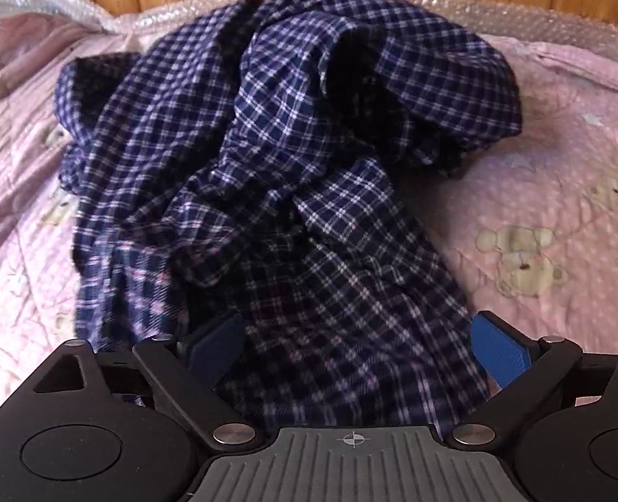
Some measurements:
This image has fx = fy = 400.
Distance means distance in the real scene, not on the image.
Q: How distant is the spot at (x=290, y=285) from the spot at (x=580, y=203)? Reply in plain English.
A: Straight-line distance, the spot at (x=580, y=203) to the spot at (x=290, y=285): 217 mm.
Q: Which is nearer in depth, the spot at (x=580, y=203) or the spot at (x=290, y=285)? Answer in a sentence.
A: Looking at the spot at (x=580, y=203) and the spot at (x=290, y=285), what sits nearer the lens is the spot at (x=290, y=285).
Q: For the spot at (x=67, y=333) and the spot at (x=327, y=336), whose distance to the camera is larger? Answer in a sentence.
A: When the spot at (x=67, y=333) and the spot at (x=327, y=336) are compared by camera distance, the farther is the spot at (x=67, y=333).
Q: Give the depth of the spot at (x=382, y=252) relative to the camera. Answer in a sentence.
A: In camera coordinates, the spot at (x=382, y=252) has a depth of 208 mm.
Q: Compute the depth of the spot at (x=129, y=213) in camera coordinates. Answer in a sentence.
A: The camera is separated from the spot at (x=129, y=213) by 219 mm.
Q: How far back from the lens is the spot at (x=342, y=277)? Answer in a sentence.
A: The spot at (x=342, y=277) appears at a camera distance of 201 mm.
Q: Please estimate how far the spot at (x=129, y=213) lies from the spot at (x=327, y=336). Answer in a sentence.
A: A string stretched from the spot at (x=129, y=213) to the spot at (x=327, y=336) would measure 133 mm.
